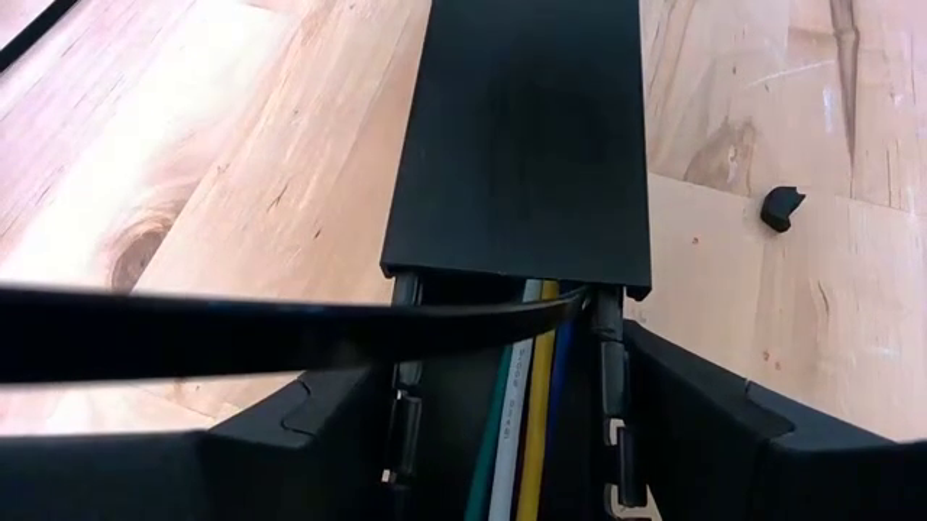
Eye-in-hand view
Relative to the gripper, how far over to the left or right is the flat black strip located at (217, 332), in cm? 3.1 cm left to line up with the flat black strip located at (217, 332).
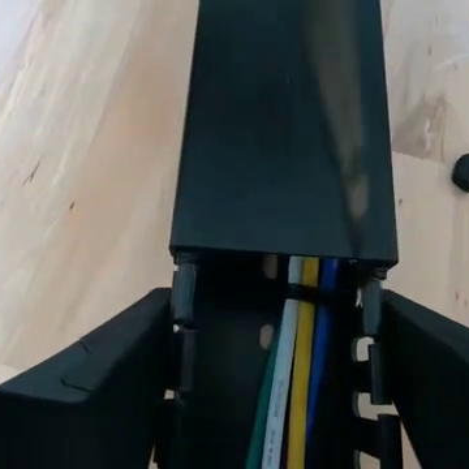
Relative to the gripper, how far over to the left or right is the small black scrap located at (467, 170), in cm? 7.2 cm right to line up with the small black scrap located at (467, 170).
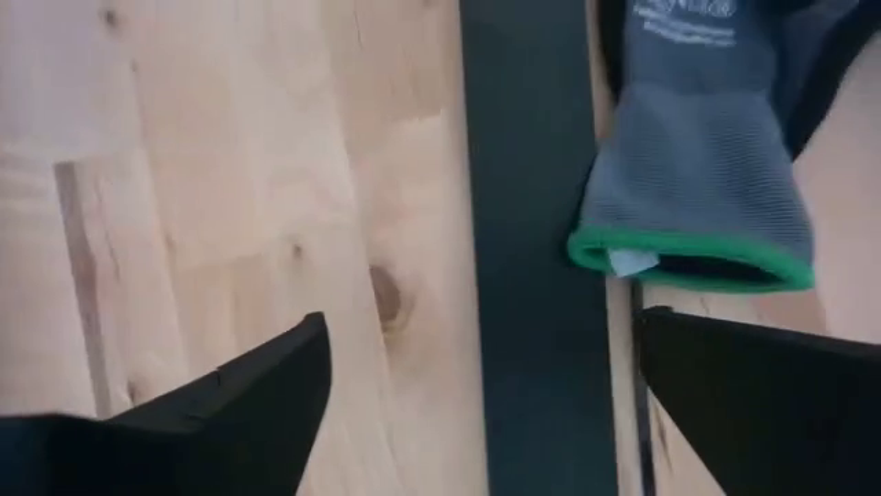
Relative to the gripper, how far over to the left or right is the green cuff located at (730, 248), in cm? 8.1 cm right to line up with the green cuff located at (730, 248).
